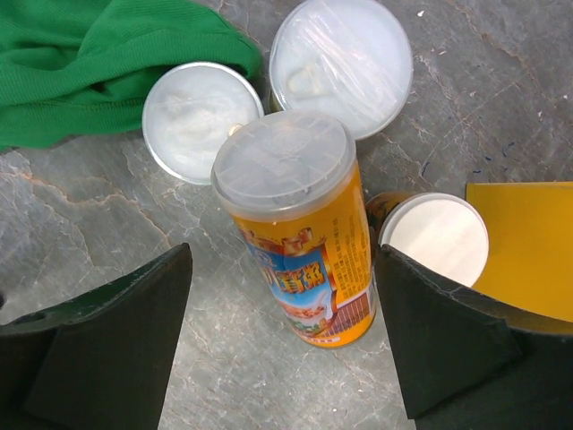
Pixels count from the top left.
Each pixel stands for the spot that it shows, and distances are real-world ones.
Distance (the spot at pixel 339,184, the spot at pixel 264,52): 16.5 centimetres
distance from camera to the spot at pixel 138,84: 22.1 centimetres
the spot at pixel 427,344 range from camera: 9.4 centimetres
